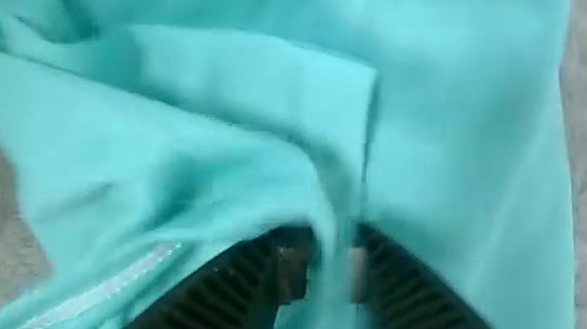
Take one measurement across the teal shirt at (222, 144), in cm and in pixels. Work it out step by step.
True size ~ 13.6 cm
Edge pixels: (2, 149), (564, 138)
Size in the image = sqrt((564 - 2)**2 + (149 - 138)**2) = 562 px
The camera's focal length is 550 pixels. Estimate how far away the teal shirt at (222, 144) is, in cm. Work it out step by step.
Depth = focal length * true size / size in the image = 550 * 13.6 / 562 = 13.3 cm
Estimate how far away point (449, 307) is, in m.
0.100
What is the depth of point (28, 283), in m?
0.153
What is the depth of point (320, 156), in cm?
13.5
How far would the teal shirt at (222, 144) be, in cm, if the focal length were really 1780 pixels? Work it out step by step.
Depth = focal length * true size / size in the image = 1780 * 13.6 / 562 = 43.1 cm
